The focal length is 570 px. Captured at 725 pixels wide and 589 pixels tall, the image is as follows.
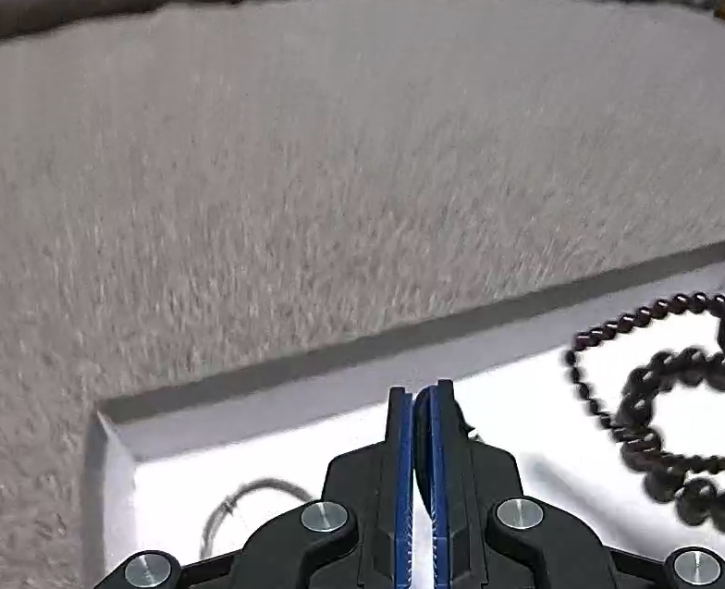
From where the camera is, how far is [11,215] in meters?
0.291

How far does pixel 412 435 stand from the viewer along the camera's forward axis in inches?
4.21

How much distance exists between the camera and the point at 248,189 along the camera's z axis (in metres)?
0.315

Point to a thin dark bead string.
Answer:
(619, 325)

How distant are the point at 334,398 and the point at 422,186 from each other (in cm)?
16.3

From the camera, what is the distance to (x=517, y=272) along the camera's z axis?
0.267 m

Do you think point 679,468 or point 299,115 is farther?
point 299,115

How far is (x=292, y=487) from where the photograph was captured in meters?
0.184

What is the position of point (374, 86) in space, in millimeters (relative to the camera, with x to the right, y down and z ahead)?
(7, -162, 425)

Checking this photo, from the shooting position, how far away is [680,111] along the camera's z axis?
0.425 metres

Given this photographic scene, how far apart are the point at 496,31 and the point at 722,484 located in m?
0.512

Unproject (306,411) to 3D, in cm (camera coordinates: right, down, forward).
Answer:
(-2.0, 4.1, 19.8)

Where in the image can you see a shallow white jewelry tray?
(427, 336)

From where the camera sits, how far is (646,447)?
18.0 cm

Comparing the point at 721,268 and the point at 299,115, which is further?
the point at 299,115

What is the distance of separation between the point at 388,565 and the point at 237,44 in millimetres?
514

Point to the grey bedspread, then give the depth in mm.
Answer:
(147, 209), 298 mm

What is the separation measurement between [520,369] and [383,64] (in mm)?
334

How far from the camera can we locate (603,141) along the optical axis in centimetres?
37.3
